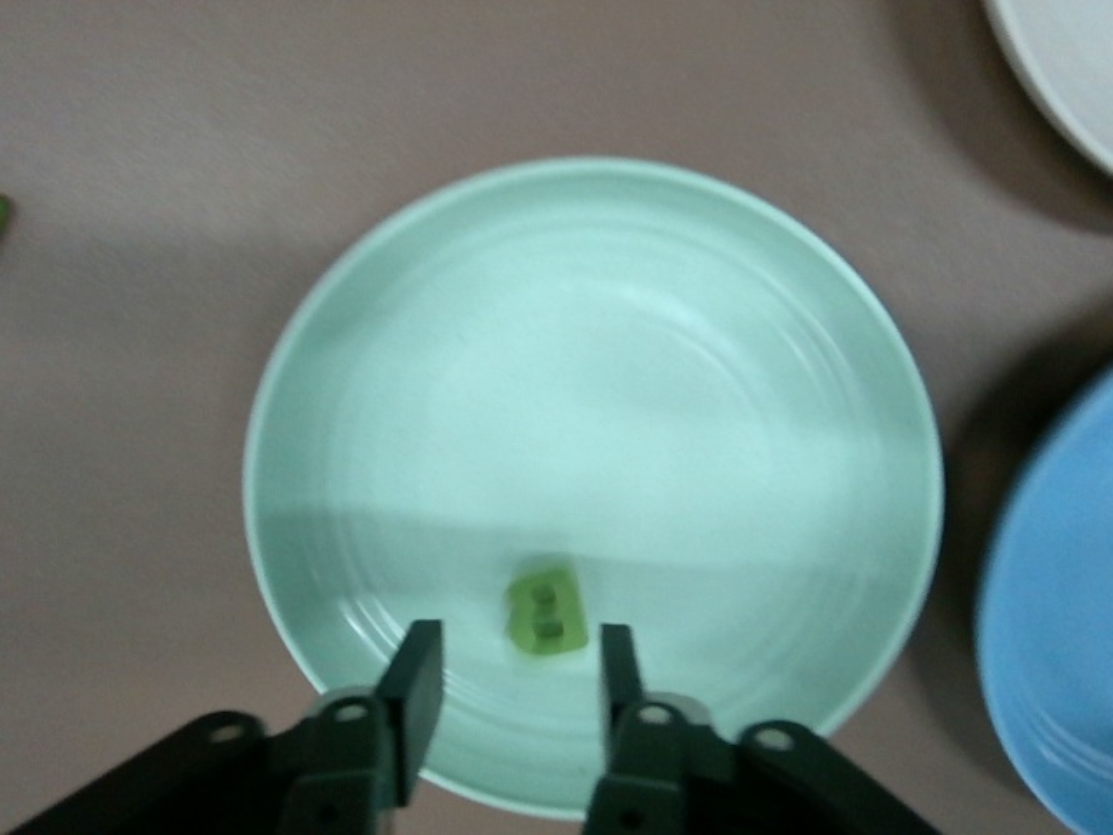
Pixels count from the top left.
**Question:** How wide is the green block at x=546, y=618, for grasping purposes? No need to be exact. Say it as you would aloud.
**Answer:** Two centimetres

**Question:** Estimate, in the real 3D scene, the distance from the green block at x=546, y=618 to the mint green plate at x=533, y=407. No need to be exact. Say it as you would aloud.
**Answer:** Seven centimetres

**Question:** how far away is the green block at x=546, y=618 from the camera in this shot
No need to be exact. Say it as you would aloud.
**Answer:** Twenty-one centimetres

